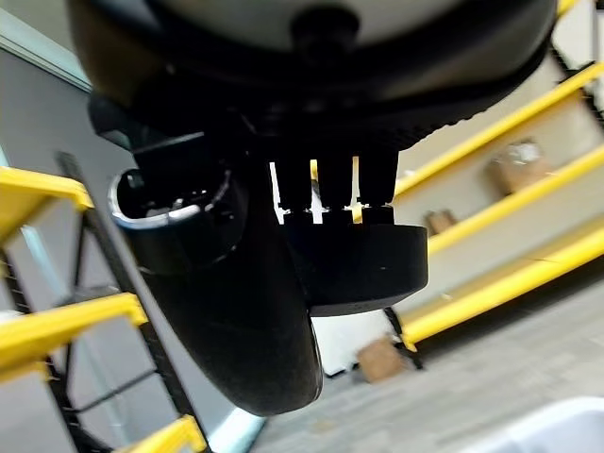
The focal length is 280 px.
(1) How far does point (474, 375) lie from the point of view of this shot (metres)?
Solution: 1.045 m
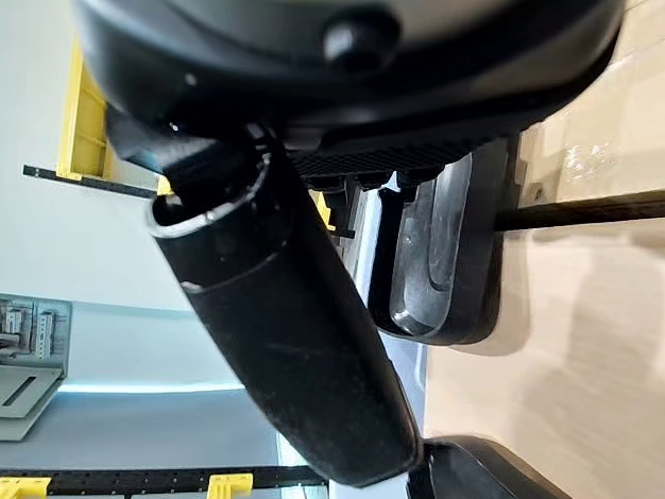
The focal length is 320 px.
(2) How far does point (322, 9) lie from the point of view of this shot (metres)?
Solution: 0.041 m
